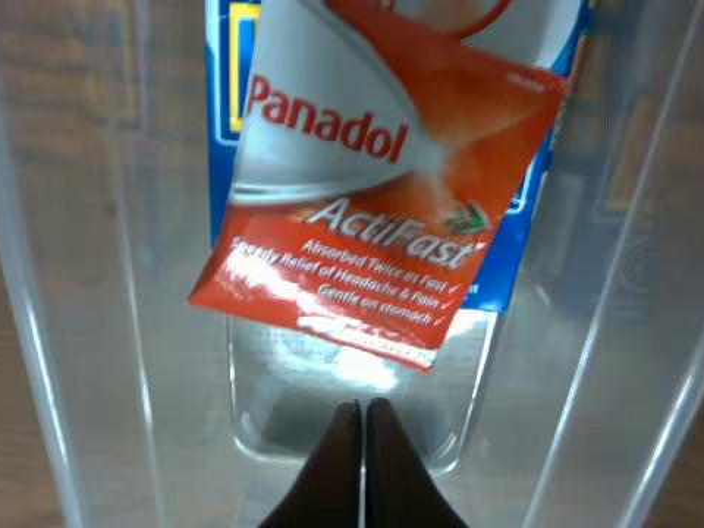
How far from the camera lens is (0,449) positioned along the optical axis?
0.829ft

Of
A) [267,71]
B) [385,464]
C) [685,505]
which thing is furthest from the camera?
[685,505]

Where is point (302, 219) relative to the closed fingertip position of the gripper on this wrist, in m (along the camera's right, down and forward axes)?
(-0.016, -0.047, 0.041)

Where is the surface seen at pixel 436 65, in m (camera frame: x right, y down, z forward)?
(0.022, -0.051, 0.122)

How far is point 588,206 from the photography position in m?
0.18

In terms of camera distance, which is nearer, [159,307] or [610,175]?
[610,175]

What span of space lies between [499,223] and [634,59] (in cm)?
7.9

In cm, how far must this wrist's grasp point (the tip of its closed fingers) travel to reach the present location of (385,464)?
2.9

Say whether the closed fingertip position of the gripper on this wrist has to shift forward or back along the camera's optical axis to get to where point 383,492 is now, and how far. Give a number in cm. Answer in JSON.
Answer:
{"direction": "back", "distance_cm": 3.3}

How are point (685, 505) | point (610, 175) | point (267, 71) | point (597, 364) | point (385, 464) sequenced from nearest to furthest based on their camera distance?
point (385, 464), point (267, 71), point (610, 175), point (597, 364), point (685, 505)

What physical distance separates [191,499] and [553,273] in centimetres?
21.9

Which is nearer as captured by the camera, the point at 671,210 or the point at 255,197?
the point at 255,197

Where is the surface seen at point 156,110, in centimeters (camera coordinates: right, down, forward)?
(-7.2, -5.6, 17.5)

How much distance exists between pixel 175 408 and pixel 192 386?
0.02m

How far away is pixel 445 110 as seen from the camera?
0.410 ft

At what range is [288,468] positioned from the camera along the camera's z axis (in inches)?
9.58

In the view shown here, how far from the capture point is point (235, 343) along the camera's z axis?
215 mm

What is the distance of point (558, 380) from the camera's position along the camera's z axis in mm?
210

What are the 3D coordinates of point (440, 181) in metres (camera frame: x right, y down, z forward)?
(0.025, -0.023, 0.132)

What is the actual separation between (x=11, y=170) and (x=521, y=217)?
0.19 m

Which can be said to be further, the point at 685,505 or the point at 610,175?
the point at 685,505

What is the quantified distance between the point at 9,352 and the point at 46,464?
71mm

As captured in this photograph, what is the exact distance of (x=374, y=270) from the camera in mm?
141

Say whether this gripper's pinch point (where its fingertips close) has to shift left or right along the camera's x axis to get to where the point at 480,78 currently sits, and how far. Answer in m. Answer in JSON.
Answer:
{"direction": "right", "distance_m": 0.032}

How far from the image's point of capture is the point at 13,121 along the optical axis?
0.18 metres

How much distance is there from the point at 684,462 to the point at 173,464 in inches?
10.00

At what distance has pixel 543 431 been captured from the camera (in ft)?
0.73
